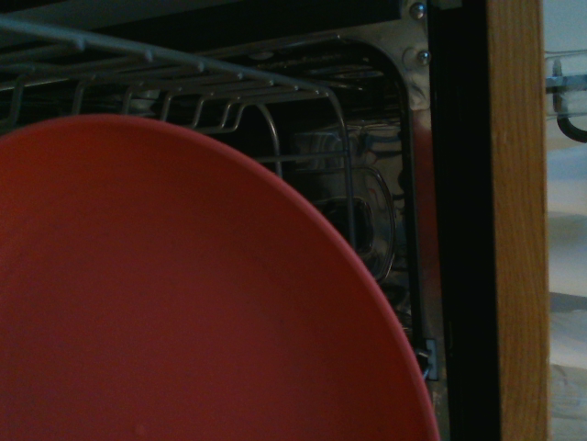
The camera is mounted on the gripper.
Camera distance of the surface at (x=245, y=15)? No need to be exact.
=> Roughly 36 centimeters from the viewpoint.
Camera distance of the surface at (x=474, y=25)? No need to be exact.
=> Roughly 30 centimeters from the viewpoint.
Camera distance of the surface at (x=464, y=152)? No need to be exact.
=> Roughly 32 centimeters from the viewpoint.
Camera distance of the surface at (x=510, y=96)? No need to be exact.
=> Roughly 30 centimeters from the viewpoint.
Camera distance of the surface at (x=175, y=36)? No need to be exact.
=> Roughly 39 centimeters from the viewpoint.
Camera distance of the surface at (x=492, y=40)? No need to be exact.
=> Roughly 30 centimeters from the viewpoint.
